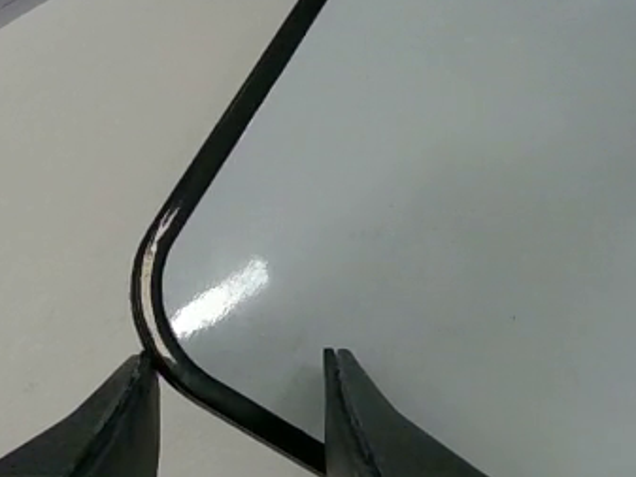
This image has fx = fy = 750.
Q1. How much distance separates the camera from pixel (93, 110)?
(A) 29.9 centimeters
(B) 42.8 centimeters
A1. B

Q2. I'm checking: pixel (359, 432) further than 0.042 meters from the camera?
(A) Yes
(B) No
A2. A

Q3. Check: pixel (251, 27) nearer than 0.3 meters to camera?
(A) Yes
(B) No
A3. B

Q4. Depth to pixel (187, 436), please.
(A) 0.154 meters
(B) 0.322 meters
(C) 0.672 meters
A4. B

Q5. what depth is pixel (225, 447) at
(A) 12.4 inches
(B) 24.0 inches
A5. A

